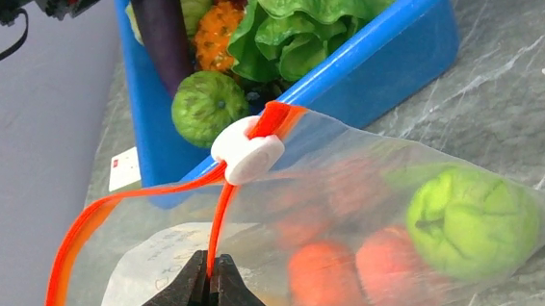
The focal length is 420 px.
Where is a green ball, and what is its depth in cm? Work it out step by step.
Position in the image: (211, 105)
Endpoints: (176, 130), (234, 81)
Apparent size = √((234 − 176)² + (130 − 81)²) = 76 px
Physical size ≈ 7.3 cm
Distance = focal length × physical size ÷ apparent size = 420 × 7.3 ÷ 76 = 40.3 cm
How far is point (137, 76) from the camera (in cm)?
46.3
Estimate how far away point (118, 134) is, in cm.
72.3
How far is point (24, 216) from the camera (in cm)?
70.0
